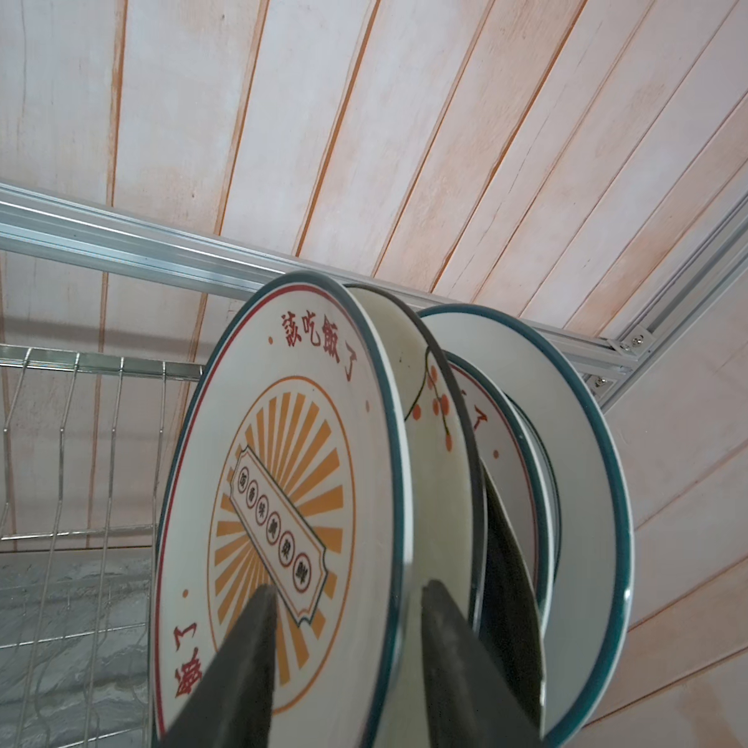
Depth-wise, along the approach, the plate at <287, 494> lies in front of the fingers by 6.5cm.
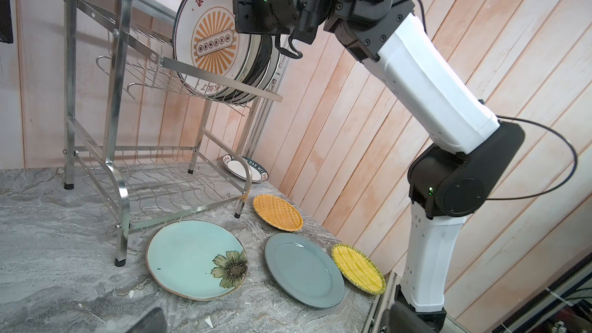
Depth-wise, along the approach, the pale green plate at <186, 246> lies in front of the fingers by 30.3cm.
